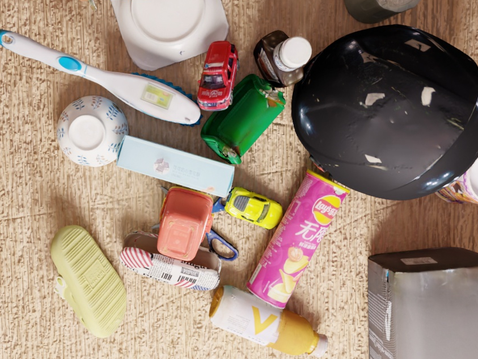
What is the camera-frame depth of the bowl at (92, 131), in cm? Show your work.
Edges: (56, 131), (128, 131)
Actual size across the line of sight ≈ 11.2 cm
Apparent size = 128 − 56 = 72 px
Focal length ≈ 520 px
Distance from the camera = focal length × actual size ÷ apparent size = 520 × 11.2 ÷ 72 = 80.9 cm
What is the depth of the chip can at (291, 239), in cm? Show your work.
Edges: (329, 179), (264, 301)
Actual size across the line of sight ≈ 21.4 cm
Apparent size = √((329 − 264)² + (301 − 179)²) = 138 px
Distance from the camera = focal length × actual size ÷ apparent size = 520 × 21.4 ÷ 138 = 80.6 cm
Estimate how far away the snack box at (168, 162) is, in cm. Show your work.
Edges: (120, 150), (232, 183)
Actual size across the line of sight ≈ 17.8 cm
Apparent size = √((232 − 120)² + (183 − 150)²) = 117 px
Distance from the camera = focal length × actual size ÷ apparent size = 520 × 17.8 ÷ 117 = 79.1 cm
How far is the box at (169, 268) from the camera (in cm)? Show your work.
Edges: (121, 249), (219, 280)
Actual size across the line of sight ≈ 16.1 cm
Apparent size = √((219 − 121)² + (280 − 249)²) = 103 px
Distance from the camera = focal length × actual size ÷ apparent size = 520 × 16.1 ÷ 103 = 81.3 cm
